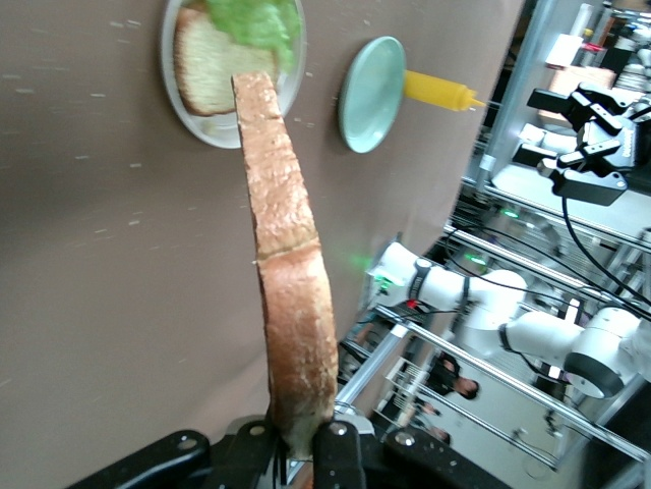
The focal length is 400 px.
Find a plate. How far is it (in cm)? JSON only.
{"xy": [371, 91], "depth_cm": 71.0}
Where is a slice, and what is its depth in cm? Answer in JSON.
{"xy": [295, 285], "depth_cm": 9.8}
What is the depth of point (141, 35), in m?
0.35
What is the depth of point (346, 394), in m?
1.72
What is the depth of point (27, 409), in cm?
40.9
